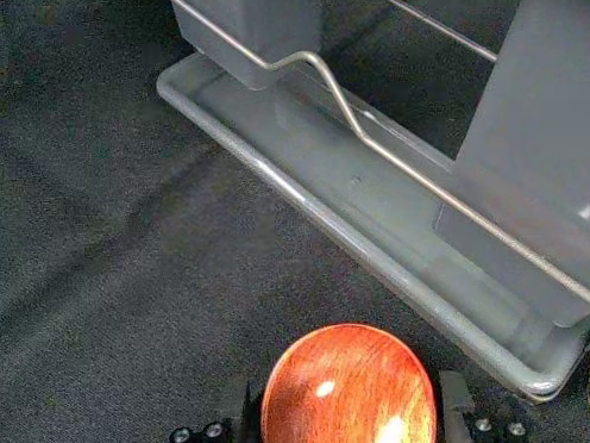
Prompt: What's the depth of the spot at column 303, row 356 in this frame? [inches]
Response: 6.6 in

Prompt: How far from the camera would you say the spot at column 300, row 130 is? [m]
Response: 0.239 m

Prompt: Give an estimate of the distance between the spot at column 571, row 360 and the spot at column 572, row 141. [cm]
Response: 10.5 cm

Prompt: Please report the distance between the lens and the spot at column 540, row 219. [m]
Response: 0.128 m

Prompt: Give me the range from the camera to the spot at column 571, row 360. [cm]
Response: 17.0 cm

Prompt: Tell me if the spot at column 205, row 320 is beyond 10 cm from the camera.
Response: yes

